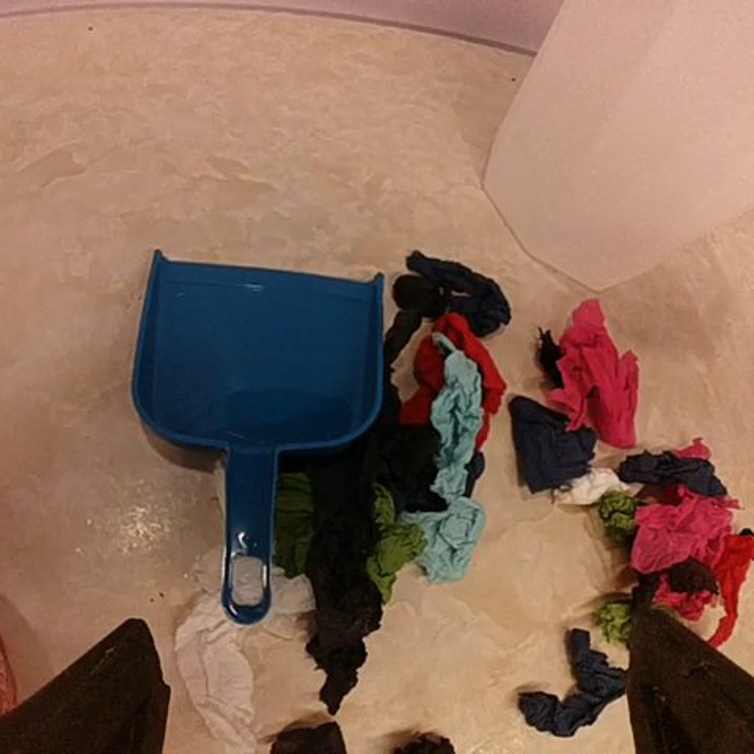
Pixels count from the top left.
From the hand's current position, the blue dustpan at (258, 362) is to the left.
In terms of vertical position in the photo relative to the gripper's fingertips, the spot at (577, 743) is further down.
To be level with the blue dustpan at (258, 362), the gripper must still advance 19.0cm.
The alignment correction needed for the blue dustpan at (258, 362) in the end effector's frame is 6.6cm left and 2.7cm down.
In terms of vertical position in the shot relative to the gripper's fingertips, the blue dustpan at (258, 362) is further up.
